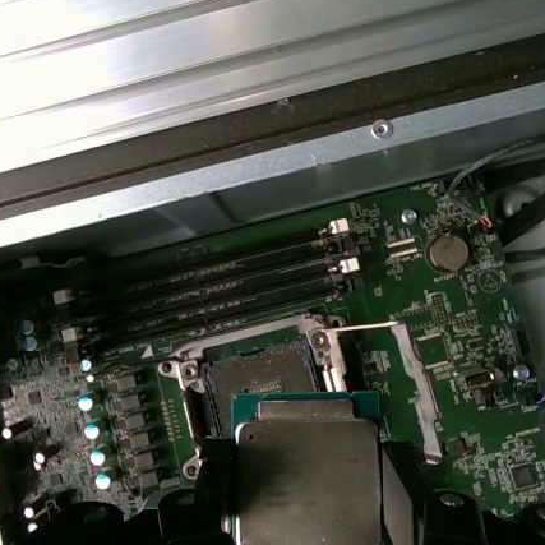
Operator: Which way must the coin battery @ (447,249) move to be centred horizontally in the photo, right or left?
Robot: left
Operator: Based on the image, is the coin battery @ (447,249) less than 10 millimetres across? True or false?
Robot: false
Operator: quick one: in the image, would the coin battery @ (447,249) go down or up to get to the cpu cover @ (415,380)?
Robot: down
